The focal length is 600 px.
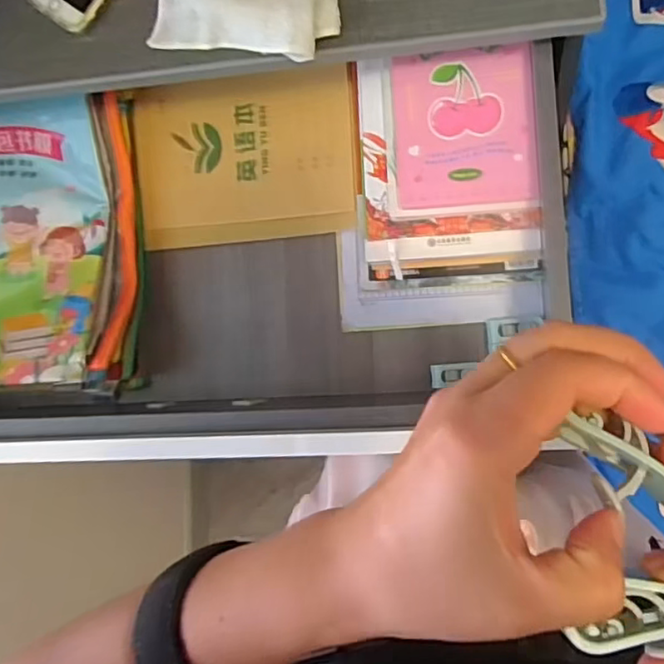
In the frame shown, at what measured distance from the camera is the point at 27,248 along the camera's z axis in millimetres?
694

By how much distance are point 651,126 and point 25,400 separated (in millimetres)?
796

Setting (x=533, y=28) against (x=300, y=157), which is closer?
(x=533, y=28)

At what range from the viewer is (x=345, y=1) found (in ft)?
1.532

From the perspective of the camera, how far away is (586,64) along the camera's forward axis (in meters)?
0.669

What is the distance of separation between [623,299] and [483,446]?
0.617 m

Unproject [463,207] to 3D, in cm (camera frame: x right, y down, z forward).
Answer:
(12.2, -11.5, 52.7)

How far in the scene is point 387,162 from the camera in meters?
0.553

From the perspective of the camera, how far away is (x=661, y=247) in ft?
2.177

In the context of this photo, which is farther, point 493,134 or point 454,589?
point 493,134

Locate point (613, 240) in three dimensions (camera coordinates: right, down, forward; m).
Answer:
(0.350, -0.113, 0.687)

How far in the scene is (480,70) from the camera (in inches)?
20.03

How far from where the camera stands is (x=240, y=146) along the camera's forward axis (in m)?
0.670

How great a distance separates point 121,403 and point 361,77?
442 millimetres

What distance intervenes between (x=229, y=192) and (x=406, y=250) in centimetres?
22.7

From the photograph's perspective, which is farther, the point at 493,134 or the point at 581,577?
the point at 493,134

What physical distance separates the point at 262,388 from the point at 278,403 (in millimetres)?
53

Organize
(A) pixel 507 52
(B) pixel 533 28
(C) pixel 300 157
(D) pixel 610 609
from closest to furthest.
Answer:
(D) pixel 610 609 < (B) pixel 533 28 < (A) pixel 507 52 < (C) pixel 300 157

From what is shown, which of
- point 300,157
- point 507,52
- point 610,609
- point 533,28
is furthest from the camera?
point 300,157

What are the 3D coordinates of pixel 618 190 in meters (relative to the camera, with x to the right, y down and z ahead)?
(0.351, -0.174, 0.671)

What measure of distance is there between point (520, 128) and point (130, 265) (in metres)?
0.432

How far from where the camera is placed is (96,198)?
26.72 inches

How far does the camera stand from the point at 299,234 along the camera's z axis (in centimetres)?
66.3
